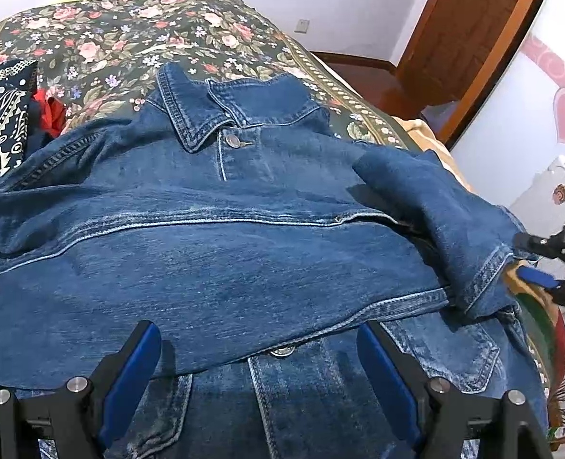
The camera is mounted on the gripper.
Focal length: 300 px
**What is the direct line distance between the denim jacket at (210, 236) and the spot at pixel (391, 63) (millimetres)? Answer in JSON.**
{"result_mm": 2437}

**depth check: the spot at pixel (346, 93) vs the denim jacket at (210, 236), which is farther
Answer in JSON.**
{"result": "spot at pixel (346, 93)"}

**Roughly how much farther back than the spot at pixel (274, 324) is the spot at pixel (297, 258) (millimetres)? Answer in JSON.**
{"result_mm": 24}

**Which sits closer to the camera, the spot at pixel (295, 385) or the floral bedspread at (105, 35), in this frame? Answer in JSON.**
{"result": "spot at pixel (295, 385)"}

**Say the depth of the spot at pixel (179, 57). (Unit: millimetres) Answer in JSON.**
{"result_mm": 331}

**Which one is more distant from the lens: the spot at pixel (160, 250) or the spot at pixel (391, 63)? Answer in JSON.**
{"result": "spot at pixel (391, 63)"}

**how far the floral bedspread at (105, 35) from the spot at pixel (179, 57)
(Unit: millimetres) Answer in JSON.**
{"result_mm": 290}

